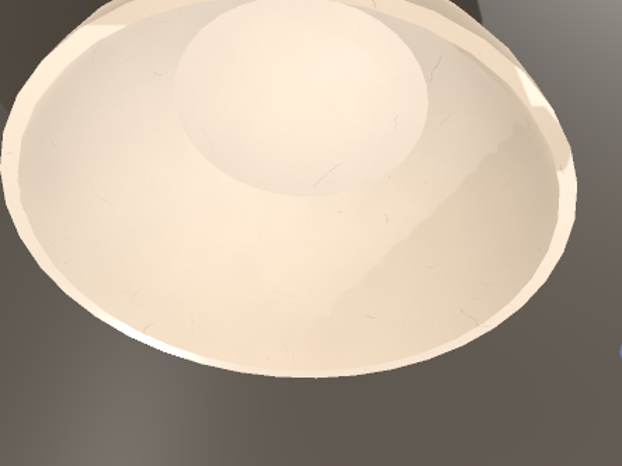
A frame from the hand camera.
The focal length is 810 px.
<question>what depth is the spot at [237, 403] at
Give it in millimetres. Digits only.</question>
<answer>279</answer>
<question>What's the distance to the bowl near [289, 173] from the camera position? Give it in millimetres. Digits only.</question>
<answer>190</answer>
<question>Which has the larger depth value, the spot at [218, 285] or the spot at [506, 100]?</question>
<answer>spot at [218, 285]</answer>
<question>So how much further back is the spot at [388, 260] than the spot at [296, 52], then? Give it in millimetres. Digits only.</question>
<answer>26</answer>
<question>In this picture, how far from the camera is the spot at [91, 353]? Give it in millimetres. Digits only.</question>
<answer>259</answer>
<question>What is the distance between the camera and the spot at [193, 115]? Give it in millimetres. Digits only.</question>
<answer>179</answer>
